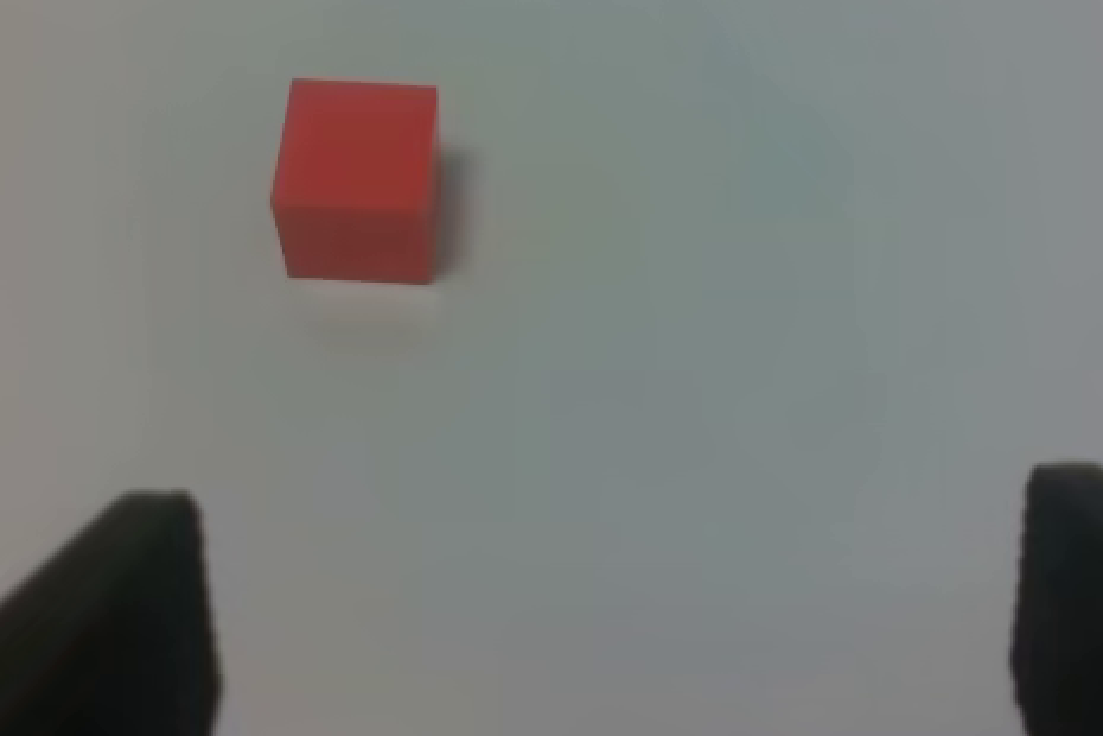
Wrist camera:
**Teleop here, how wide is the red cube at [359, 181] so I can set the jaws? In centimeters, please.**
4.4 centimeters

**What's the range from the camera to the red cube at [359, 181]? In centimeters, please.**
37.6 centimeters

